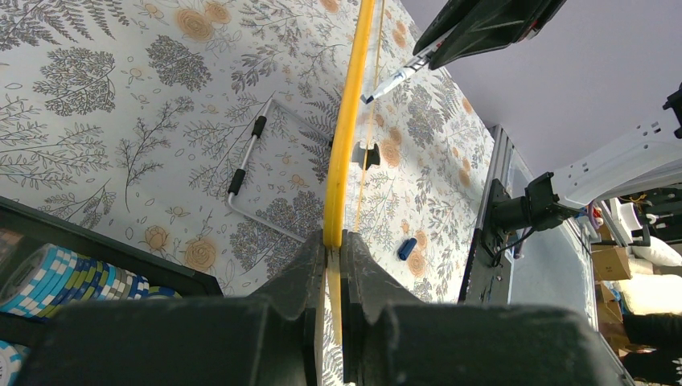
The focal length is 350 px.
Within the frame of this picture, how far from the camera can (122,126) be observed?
29.5cm

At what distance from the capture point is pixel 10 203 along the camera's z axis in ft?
0.640

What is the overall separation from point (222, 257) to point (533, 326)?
316 mm

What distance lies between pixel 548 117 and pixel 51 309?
0.979 meters

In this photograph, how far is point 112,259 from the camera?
221 mm

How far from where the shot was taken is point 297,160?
41.3 cm

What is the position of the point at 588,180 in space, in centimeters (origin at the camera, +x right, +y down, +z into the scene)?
(38.8, -2.6, 54.1)

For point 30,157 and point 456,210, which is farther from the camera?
point 456,210

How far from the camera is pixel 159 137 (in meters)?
0.313

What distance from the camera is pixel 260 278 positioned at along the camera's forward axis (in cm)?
33.7

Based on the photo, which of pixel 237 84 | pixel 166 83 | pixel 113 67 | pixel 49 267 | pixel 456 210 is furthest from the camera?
pixel 456 210

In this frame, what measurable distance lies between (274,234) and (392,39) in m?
0.484

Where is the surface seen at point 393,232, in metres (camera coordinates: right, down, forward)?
(0.072, 0.050, 0.492)

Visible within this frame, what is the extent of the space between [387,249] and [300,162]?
0.169 metres

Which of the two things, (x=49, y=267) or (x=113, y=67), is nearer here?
(x=49, y=267)

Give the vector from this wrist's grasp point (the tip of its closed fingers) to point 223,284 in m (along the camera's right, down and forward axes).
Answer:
(-0.105, 0.060, 0.162)

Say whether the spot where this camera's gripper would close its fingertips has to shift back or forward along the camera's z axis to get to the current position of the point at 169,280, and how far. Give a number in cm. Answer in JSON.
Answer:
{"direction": "forward", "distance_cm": 9.0}

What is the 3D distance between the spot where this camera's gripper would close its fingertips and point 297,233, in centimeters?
23.8

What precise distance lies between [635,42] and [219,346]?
94.6cm

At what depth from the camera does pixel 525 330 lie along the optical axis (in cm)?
3.3

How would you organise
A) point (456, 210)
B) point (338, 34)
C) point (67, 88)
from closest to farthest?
point (67, 88)
point (338, 34)
point (456, 210)

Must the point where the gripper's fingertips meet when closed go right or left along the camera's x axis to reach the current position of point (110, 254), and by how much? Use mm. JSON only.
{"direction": "left", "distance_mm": 148}

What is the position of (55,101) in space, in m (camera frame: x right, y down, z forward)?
(-0.225, -0.074, 0.267)

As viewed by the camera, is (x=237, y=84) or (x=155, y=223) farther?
(x=237, y=84)

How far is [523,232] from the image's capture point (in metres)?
0.787

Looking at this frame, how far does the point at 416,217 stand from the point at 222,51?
352 millimetres

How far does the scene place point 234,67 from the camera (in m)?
0.392
